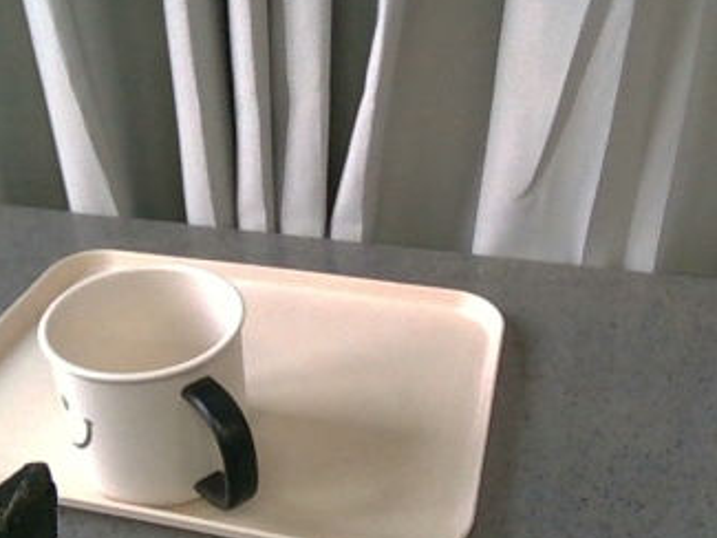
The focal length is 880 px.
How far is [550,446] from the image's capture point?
18.39 inches

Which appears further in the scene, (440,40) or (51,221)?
(51,221)

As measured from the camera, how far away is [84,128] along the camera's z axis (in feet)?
2.153

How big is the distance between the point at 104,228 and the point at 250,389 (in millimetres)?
251

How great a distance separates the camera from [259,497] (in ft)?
1.415

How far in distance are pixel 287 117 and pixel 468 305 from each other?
184 millimetres

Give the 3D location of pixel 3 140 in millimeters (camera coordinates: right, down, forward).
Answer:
(-290, -105, 716)

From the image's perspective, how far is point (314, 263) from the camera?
637 millimetres

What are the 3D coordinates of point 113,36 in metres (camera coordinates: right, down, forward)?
(-0.178, -0.169, 0.640)

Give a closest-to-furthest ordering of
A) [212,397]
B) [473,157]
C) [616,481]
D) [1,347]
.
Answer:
[212,397], [616,481], [1,347], [473,157]

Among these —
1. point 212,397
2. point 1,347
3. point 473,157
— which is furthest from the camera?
point 473,157

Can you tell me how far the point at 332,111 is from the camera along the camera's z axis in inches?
24.31

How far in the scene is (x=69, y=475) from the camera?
1.456ft

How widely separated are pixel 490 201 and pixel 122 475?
32.2 cm

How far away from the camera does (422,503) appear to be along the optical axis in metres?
0.427

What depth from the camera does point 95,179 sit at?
68.6 centimetres

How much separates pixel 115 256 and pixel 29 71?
0.172 metres

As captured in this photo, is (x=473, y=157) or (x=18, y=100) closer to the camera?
(x=473, y=157)

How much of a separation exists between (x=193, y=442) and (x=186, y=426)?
11mm

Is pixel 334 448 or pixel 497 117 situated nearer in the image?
pixel 334 448

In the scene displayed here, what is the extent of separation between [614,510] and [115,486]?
243 millimetres

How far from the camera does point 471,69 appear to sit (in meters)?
0.593

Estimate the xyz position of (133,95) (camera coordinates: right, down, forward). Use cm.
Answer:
(-17.0, -13.1, 66.6)
